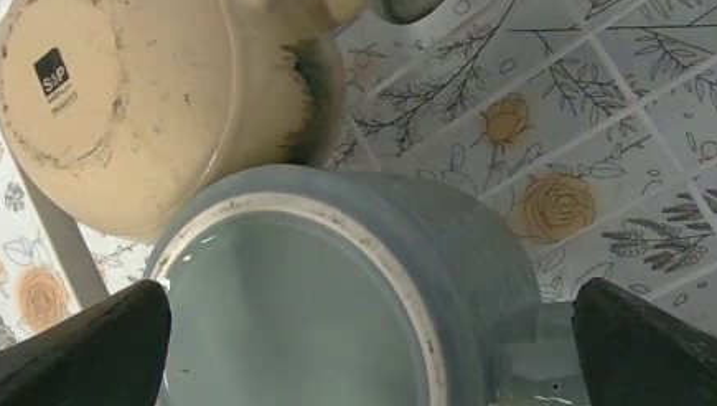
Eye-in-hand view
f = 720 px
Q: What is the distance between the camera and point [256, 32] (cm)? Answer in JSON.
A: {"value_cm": 20.0}
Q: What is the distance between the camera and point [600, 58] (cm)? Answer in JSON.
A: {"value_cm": 25.7}
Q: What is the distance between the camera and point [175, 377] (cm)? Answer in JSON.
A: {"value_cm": 18.8}
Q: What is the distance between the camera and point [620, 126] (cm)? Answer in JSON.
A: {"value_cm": 25.6}
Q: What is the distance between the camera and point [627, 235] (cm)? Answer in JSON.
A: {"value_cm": 25.7}
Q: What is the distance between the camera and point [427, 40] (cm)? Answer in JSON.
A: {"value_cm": 28.9}
